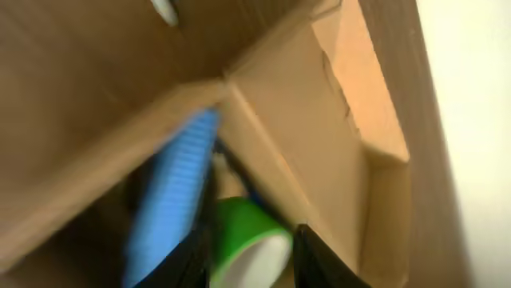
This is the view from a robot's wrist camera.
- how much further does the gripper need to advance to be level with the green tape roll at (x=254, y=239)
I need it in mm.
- Roughly 70 millimeters ahead of the tips.
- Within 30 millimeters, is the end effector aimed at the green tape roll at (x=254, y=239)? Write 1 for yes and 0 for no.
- 0
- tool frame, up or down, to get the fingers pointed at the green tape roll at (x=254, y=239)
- You'd move down.
